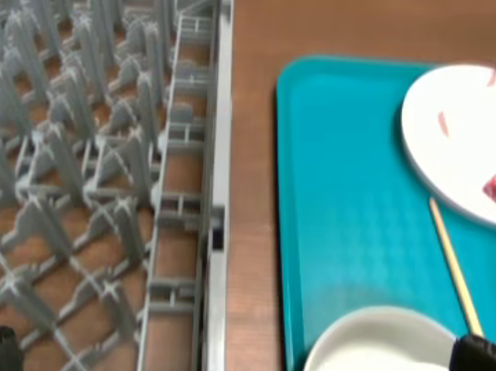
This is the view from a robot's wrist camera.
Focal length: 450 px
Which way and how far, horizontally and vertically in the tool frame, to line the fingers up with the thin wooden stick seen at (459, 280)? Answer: Right by 175 mm; down by 145 mm.
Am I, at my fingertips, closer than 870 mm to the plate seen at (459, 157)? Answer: Yes.
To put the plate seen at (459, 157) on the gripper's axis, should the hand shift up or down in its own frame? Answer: Down.
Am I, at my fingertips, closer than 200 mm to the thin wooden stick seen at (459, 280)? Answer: No.
